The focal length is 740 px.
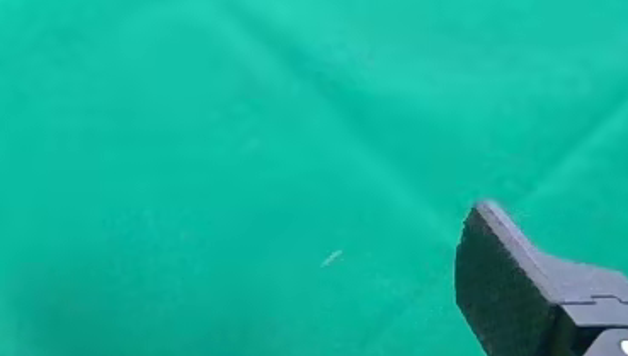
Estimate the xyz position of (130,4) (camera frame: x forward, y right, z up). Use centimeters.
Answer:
(47.3, -12.0, 11.4)

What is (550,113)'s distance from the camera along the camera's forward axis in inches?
20.56

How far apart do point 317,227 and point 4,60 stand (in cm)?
21.9

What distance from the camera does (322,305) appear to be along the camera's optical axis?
43.7cm

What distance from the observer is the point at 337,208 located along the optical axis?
460 mm

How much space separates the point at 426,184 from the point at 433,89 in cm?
6.7

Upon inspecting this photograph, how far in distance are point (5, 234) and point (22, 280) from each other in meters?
0.029

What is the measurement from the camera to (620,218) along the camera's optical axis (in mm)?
507

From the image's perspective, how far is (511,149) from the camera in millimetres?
505

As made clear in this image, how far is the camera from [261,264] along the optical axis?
436 mm

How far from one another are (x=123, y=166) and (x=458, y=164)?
0.691 ft

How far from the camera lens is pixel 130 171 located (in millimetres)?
435

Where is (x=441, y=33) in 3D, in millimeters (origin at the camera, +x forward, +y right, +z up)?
(524, 82, 97)

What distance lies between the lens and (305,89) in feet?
1.585

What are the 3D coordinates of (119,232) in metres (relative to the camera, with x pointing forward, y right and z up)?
(0.420, -0.113, -0.032)

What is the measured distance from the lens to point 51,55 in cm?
44.7

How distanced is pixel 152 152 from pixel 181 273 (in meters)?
0.077

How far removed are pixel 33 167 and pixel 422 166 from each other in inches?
9.49
